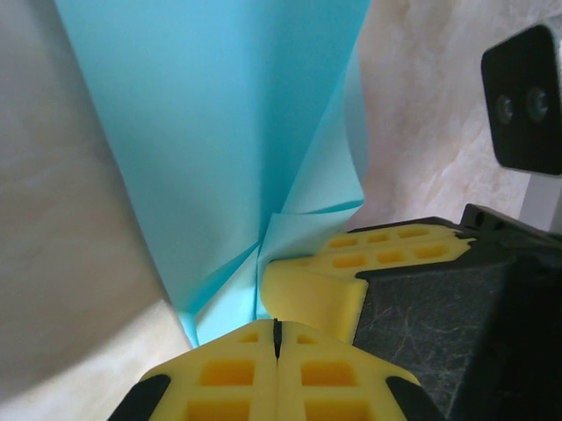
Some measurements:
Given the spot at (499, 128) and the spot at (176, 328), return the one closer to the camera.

spot at (176, 328)

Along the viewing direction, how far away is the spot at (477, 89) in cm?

22.6

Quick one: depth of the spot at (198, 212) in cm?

9.9

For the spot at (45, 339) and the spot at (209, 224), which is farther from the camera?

spot at (209, 224)

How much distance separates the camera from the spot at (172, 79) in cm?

8.4

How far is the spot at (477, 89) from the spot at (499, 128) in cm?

12.1

